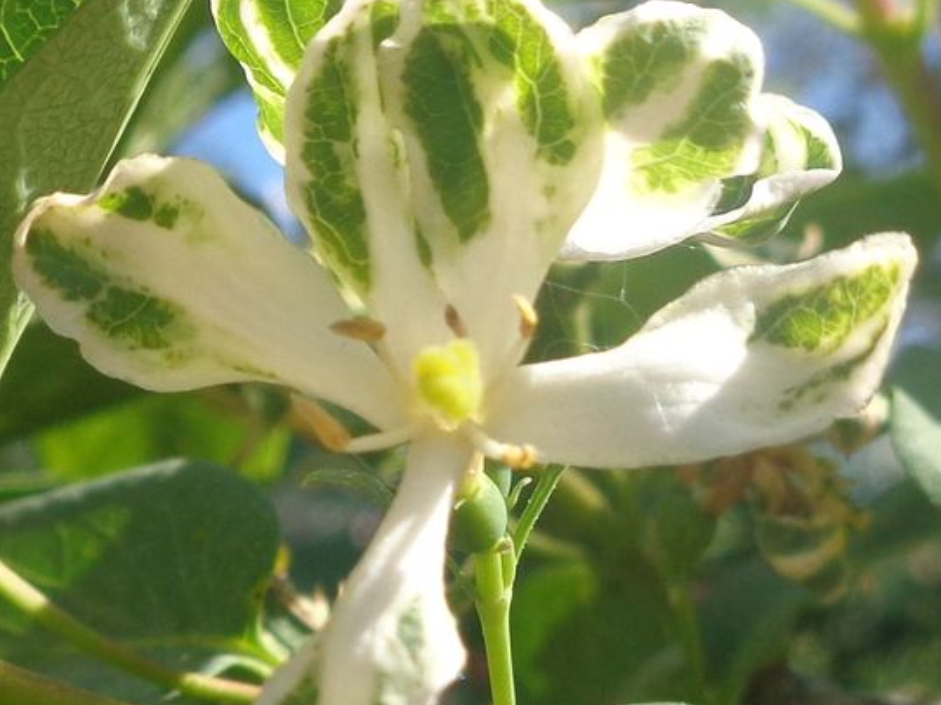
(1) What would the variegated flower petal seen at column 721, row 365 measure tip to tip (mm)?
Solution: 11mm
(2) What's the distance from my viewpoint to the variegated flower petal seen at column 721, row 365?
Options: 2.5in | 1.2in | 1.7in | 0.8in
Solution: 2.5in
